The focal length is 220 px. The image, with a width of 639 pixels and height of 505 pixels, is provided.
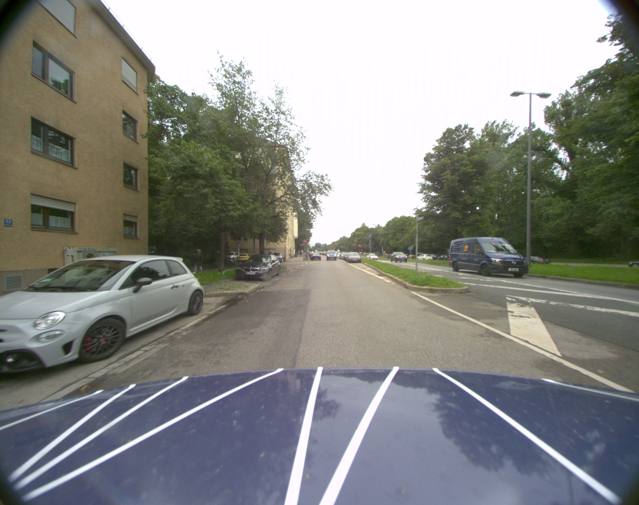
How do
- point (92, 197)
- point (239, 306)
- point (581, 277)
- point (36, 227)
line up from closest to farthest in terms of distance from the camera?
point (239, 306), point (36, 227), point (92, 197), point (581, 277)

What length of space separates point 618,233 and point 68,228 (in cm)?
6245

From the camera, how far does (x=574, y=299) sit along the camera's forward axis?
23.0 ft

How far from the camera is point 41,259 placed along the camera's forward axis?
830 centimetres

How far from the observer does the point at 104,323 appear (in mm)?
3256

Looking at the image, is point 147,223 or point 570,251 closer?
point 147,223

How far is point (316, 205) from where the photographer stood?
22.7 m

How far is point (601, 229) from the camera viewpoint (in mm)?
30328

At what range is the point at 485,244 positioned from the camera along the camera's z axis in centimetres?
1470

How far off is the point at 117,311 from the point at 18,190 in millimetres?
8818

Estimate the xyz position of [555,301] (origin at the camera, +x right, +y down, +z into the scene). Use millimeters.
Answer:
(7071, 1402, 6758)

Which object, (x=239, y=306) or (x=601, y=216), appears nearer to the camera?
(x=239, y=306)

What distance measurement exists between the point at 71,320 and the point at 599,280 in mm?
17988

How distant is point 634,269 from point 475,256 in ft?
26.9

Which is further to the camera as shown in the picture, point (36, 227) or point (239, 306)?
point (36, 227)

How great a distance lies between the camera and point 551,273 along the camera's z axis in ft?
43.6

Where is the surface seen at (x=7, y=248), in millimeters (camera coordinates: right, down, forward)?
(-10295, -218, 7382)

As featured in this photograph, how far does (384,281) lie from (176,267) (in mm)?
9140

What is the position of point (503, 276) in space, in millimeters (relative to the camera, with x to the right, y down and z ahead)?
(11573, 1348, 14215)

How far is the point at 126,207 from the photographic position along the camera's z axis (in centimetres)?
1219

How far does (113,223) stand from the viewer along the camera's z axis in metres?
11.4

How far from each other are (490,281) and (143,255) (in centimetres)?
1936

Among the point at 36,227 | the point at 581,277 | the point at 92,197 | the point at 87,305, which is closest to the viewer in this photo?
the point at 87,305
